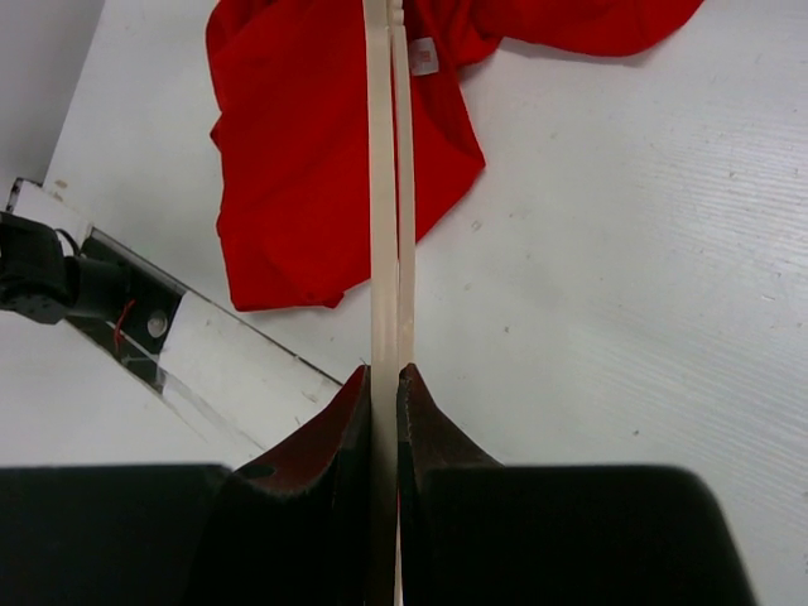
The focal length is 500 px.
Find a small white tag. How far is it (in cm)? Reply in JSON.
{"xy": [424, 63], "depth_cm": 37.0}
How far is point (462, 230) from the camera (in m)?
0.380
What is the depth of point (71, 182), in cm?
65.4
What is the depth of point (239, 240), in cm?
43.6
